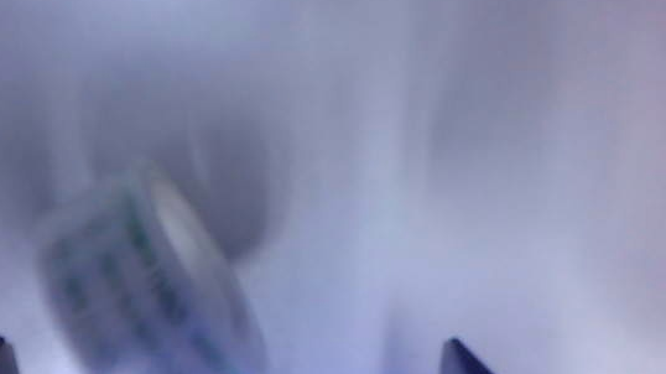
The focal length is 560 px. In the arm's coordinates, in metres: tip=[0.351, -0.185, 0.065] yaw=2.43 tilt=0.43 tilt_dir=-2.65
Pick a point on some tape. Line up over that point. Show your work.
Tape: at (147, 287)
Going straight down, the gripper lands at: (225, 343)
Error right in the image ≈ -0.013 m
Error up in the image ≈ 0.010 m
Image right, in the arm's axes = (cos(yaw), sin(yaw)) = (cos(2.43), sin(2.43)) = (-0.757, 0.653)
Image up, in the arm's axes = (-sin(yaw), cos(yaw)) = (-0.653, -0.757)
Move = error right · image right + error up · image up = -0.013 · (-0.757, 0.653) + 0.010 · (-0.653, -0.757) = (0.003, -0.016) m
Target = tip + move = (0.351, -0.185) + (0.003, -0.016) = (0.354, -0.201) m
Distance to move = √(0.003² + (-0.016)²) = 0.016 m
Lined up to begin with (within 0.02 m)? 0.016 < 0.02, so yes
